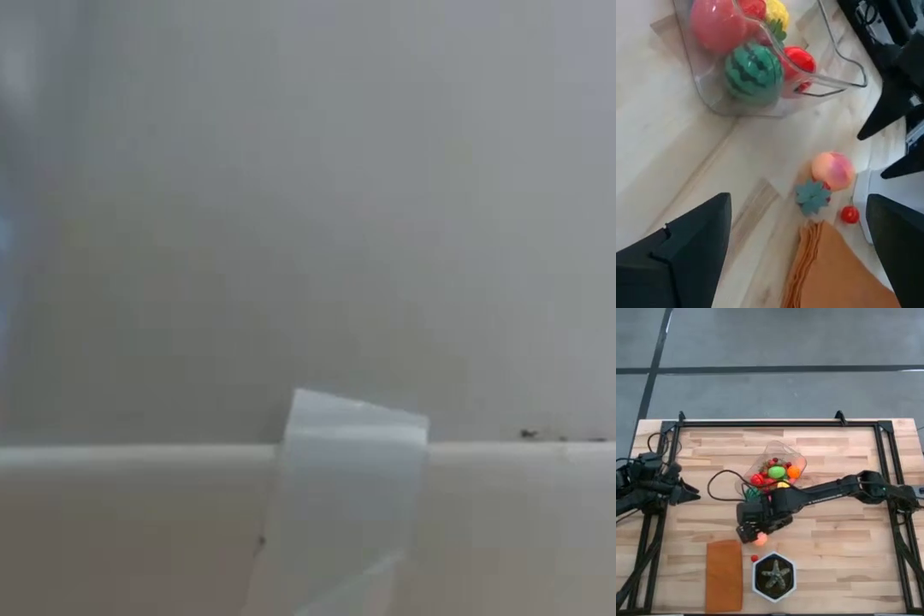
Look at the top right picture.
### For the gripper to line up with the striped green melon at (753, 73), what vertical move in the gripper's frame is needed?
4.0 cm up

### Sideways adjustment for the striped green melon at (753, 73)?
3.0 cm left

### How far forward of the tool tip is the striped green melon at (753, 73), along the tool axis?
16.4 cm

